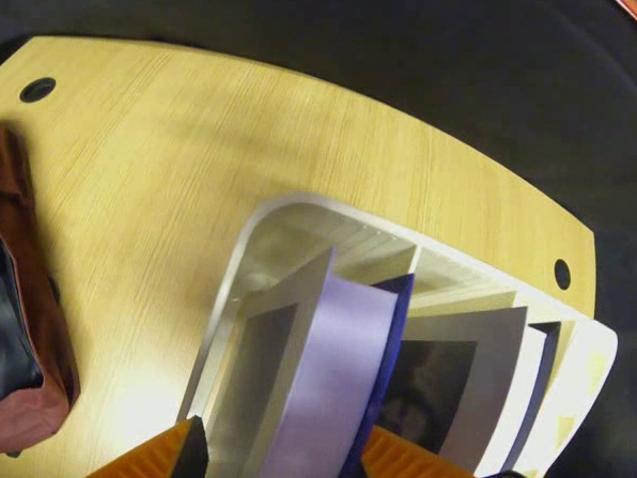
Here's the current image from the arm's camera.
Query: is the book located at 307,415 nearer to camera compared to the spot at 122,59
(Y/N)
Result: Y.
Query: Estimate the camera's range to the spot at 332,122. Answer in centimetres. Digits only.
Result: 43.2
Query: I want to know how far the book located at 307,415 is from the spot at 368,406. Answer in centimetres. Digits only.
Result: 2.1
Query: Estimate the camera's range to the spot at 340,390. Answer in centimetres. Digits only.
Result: 9.8
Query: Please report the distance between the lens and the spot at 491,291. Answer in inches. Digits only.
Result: 8.2
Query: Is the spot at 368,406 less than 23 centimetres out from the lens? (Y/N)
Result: Y.
